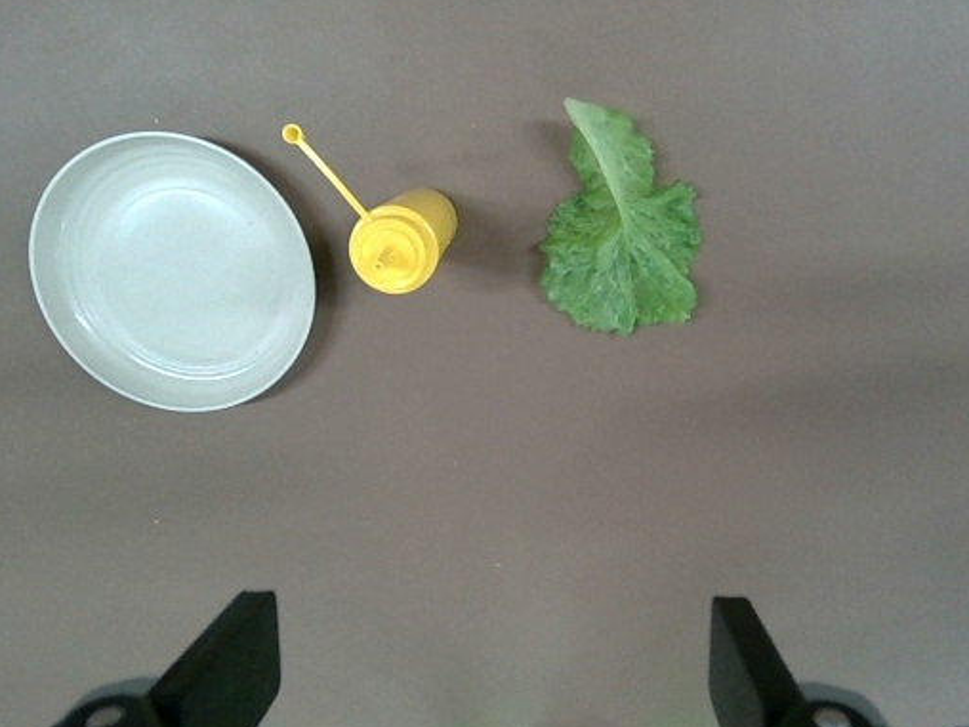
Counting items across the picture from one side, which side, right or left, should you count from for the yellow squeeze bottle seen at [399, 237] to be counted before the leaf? left
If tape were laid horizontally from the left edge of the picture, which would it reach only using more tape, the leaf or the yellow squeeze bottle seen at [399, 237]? the leaf
